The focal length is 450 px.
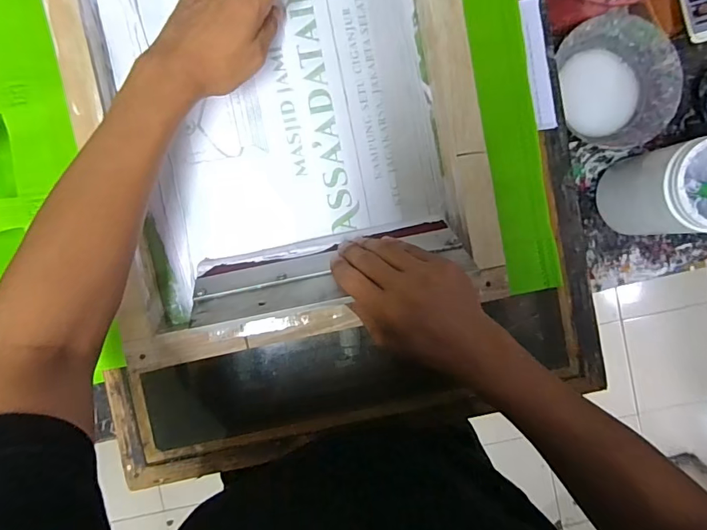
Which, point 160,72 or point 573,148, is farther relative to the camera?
point 573,148

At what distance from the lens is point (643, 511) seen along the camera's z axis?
0.340m

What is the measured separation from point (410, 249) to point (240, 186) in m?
0.184

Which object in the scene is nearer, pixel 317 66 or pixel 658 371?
pixel 317 66

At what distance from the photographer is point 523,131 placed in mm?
452

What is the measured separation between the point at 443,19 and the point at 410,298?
25.6 centimetres

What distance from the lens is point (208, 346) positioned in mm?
405

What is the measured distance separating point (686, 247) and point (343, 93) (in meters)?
0.515

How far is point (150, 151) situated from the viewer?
1.081 ft

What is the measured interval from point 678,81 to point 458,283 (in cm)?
43.9

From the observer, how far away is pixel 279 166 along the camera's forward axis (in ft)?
1.442

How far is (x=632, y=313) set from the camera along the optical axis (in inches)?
60.19

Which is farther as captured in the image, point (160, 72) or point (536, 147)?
point (536, 147)

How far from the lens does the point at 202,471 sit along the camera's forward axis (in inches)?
17.70

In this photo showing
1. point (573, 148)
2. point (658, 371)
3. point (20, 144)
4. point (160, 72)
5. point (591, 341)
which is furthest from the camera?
point (658, 371)

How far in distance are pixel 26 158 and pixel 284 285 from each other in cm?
28.5

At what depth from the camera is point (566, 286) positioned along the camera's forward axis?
474mm

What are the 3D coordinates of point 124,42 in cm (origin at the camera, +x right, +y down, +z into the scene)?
(-21.7, -21.1, 41.7)

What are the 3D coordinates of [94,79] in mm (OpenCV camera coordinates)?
(-227, -162, 382)

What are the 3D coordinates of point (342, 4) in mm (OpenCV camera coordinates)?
(-11, -251, 434)

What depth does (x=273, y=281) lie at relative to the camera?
1.285ft

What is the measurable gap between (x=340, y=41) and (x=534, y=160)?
0.224 m

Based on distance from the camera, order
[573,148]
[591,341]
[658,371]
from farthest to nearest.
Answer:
[658,371]
[573,148]
[591,341]
